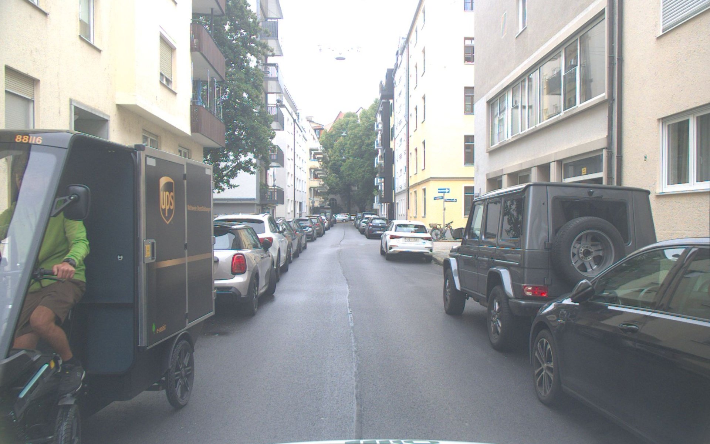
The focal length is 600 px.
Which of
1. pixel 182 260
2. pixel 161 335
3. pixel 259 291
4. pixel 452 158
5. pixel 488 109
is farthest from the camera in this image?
pixel 452 158

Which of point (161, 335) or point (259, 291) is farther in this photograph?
point (259, 291)

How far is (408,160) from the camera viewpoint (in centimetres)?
5386

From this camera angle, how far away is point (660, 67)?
1103 centimetres

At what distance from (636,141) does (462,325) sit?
5.81 m

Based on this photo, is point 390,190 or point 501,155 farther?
point 390,190

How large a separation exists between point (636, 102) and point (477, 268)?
5668 mm

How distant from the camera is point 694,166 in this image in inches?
399

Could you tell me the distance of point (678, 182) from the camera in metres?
11.1

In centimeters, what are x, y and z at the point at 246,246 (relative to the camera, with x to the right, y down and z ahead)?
(-183, 44, 953)

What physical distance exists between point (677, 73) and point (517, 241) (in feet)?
18.7

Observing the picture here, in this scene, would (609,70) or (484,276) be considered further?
(609,70)

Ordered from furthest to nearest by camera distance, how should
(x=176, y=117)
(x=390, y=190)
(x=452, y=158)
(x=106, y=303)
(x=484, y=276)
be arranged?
(x=390, y=190), (x=452, y=158), (x=176, y=117), (x=484, y=276), (x=106, y=303)

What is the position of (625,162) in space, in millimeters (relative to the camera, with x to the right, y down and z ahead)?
(5474, -1108, 12331)

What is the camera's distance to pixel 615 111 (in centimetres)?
1272

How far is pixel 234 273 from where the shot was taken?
916cm

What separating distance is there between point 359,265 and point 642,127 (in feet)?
32.6

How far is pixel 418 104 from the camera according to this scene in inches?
1833

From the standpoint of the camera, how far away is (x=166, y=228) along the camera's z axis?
451 cm

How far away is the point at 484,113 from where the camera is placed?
24.6 metres

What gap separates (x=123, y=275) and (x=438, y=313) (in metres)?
6.76

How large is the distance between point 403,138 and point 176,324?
53.9 m

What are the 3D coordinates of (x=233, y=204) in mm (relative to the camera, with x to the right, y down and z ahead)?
(-8756, -942, 41236)
